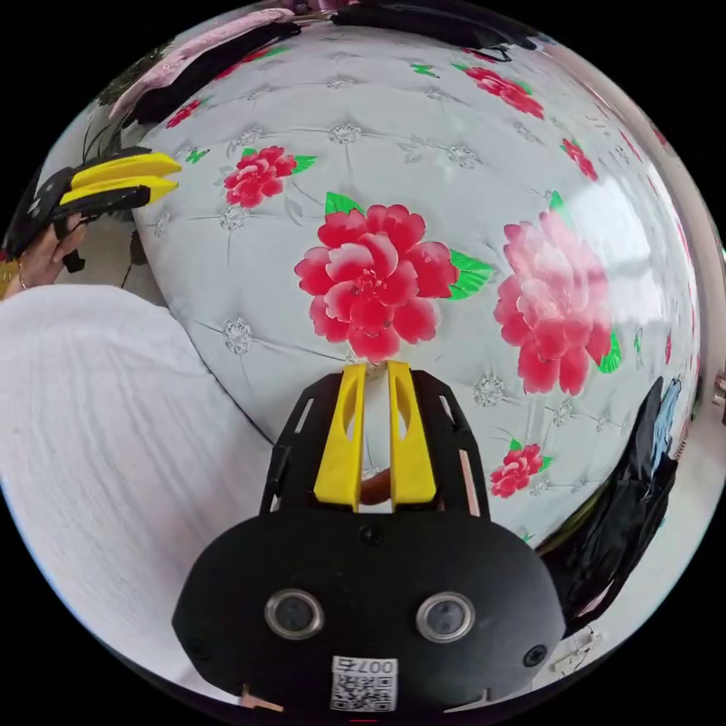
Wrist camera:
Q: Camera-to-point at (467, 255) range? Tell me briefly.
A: The depth is 15.4 centimetres.
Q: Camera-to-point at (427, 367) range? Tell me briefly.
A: The depth is 17.7 centimetres.
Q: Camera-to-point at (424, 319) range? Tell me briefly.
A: The depth is 16.7 centimetres.
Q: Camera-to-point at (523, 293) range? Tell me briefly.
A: The depth is 15.3 centimetres.
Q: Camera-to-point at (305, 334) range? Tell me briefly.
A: The depth is 18.2 centimetres.
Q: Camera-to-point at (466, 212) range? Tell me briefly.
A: The depth is 14.8 centimetres.
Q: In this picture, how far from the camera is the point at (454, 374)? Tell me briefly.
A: Estimated at 17.6 centimetres.
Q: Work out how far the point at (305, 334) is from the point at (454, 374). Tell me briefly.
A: Just about 13.6 centimetres.
